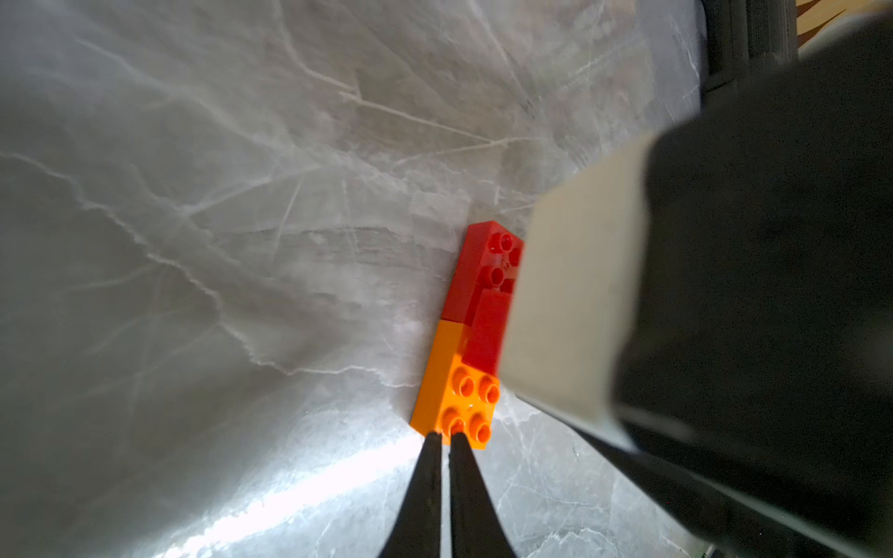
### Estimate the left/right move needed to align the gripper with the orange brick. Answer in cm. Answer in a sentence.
The sideways correction needed to align the end effector with the orange brick is 0.6cm right.

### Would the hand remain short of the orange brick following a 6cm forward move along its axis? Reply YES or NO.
NO

